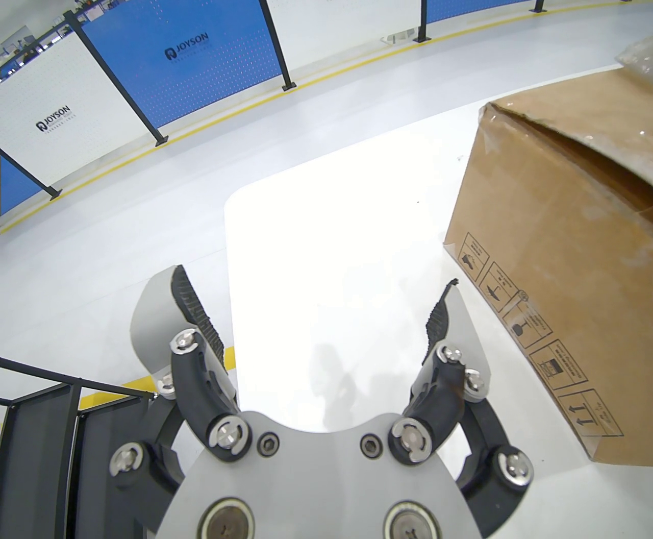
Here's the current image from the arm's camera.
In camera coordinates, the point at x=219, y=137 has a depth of 2.14 m.
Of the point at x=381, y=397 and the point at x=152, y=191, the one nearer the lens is the point at x=381, y=397.
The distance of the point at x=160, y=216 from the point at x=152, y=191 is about 0.39 m.
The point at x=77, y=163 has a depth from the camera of 2.30 m.
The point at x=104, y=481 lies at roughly 0.83 m from the camera.
